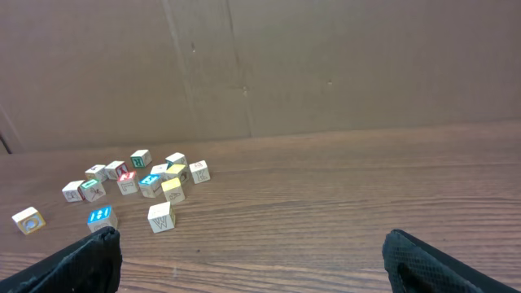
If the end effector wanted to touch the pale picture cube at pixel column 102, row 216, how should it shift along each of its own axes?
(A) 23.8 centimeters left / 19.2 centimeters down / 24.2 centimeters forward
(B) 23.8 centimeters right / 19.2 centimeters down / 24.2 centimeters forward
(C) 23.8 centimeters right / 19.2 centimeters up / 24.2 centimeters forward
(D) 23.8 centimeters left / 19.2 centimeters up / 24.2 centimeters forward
A
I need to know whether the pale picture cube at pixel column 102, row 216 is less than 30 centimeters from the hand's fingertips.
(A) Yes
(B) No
B
